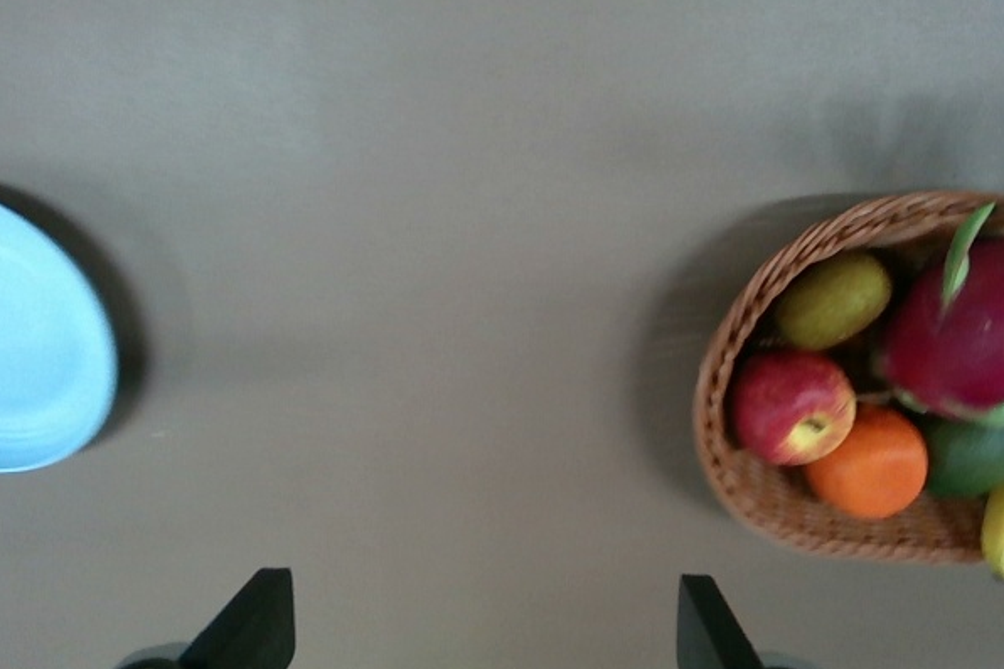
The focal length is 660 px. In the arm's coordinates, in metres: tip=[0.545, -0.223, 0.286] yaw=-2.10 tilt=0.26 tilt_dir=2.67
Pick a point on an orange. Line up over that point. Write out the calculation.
Orange: pixel (871, 476)
Where the gripper would land: (503, 311)
Gap right in the picture ≈ 0.226 m
Gap up in the picture ≈ -0.091 m
Picture right, in the arm's axes = (cos(yaw), sin(yaw)) = (cos(-2.10), sin(-2.10)) = (-0.505, -0.863)
Picture up, in the arm's axes = (-sin(yaw), cos(yaw)) = (0.863, -0.505)
Move = gap right · picture right + gap up · picture up = 0.226 · (-0.505, -0.863) + (-0.091) · (0.863, -0.505) = (-0.193, -0.149) m
Goal = tip + move = (0.545, -0.223) + (-0.193, -0.149) = (0.352, -0.372) m
Distance to move = √((-0.193)² + (-0.149)²) = 0.244 m
Already lined up (within 0.02 m)? 0.244 ≥ 0.02, so no
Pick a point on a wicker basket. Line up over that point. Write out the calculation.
Wicker basket: pixel (770, 499)
Where the gripper would land: (503, 311)
Gap right in the picture ≈ 0.178 m
Gap up in the picture ≈ -0.125 m
Picture right, in the arm's axes = (cos(yaw), sin(yaw)) = (cos(-2.10), sin(-2.10)) = (-0.505, -0.863)
Picture up, in the arm's axes = (-sin(yaw), cos(yaw)) = (0.863, -0.505)
Move = gap right · picture right + gap up · picture up = 0.178 · (-0.505, -0.863) + (-0.125) · (0.863, -0.505) = (-0.198, -0.090) m
Goal = tip + move = (0.545, -0.223) + (-0.198, -0.090) = (0.347, -0.313) m
Distance to move = √((-0.198)² + (-0.090)²) = 0.217 m
Already lined up (within 0.02 m)? 0.217 ≥ 0.02, so no
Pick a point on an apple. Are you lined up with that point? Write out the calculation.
Apple: pixel (794, 398)
Where the gripper would land: (503, 311)
Gap right in the picture ≈ 0.170 m
Gap up in the picture ≈ -0.037 m
Picture right, in the arm's axes = (cos(yaw), sin(yaw)) = (cos(-2.10), sin(-2.10)) = (-0.505, -0.863)
Picture up, in the arm's axes = (-sin(yaw), cos(yaw)) = (0.863, -0.505)
Move = gap right · picture right + gap up · picture up = 0.170 · (-0.505, -0.863) + (-0.037) · (0.863, -0.505) = (-0.118, -0.128) m
Goal = tip + move = (0.545, -0.223) + (-0.118, -0.128) = (0.427, -0.351) m
Distance to move = √((-0.118)² + (-0.128)²) = 0.174 m
Lined up (within 0.02 m)? 0.174 ≥ 0.02, so no
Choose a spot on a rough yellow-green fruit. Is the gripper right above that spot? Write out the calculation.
Rough yellow-green fruit: pixel (846, 290)
Where the gripper would land: (503, 311)
Gap right in the picture ≈ 0.196 m
Gap up in the picture ≈ 0.025 m
Picture right, in the arm's axes = (cos(yaw), sin(yaw)) = (cos(-2.10), sin(-2.10)) = (-0.505, -0.863)
Picture up, in the arm's axes = (-sin(yaw), cos(yaw)) = (0.863, -0.505)
Move = gap right · picture right + gap up · picture up = 0.196 · (-0.505, -0.863) + 0.025 · (0.863, -0.505) = (-0.077, -0.182) m
Goal = tip + move = (0.545, -0.223) + (-0.077, -0.182) = (0.468, -0.405) m
Distance to move = √((-0.077)² + (-0.182)²) = 0.198 m
Lined up (within 0.02 m)? 0.198 ≥ 0.02, so no
